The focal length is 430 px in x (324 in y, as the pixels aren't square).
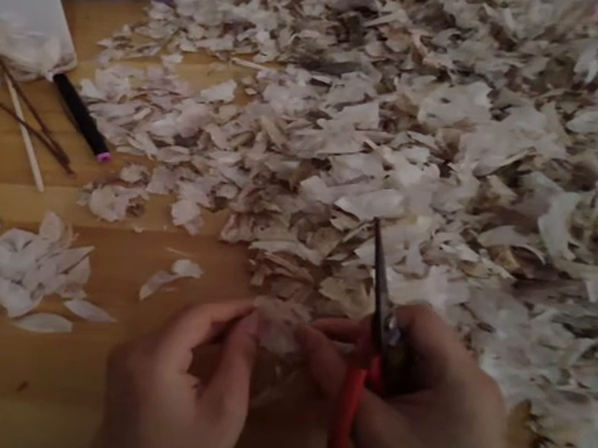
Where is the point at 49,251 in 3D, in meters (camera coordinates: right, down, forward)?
(-0.189, 0.031, 0.302)

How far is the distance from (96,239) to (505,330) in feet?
0.952

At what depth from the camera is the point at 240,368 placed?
230mm

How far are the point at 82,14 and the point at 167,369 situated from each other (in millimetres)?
523

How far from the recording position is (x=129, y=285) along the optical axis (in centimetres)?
31.3

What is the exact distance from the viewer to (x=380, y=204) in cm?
33.5

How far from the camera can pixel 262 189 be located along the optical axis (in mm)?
358

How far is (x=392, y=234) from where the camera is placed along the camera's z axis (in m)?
0.327

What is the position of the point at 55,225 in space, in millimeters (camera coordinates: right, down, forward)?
(-194, 5, 314)

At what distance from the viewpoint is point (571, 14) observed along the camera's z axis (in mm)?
433

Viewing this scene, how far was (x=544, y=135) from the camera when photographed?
392 millimetres

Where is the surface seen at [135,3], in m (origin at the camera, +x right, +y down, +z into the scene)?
(-0.204, -0.374, 0.468)

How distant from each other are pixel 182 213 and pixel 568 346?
269 millimetres

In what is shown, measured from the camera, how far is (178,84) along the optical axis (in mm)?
398

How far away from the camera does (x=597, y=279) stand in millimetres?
334
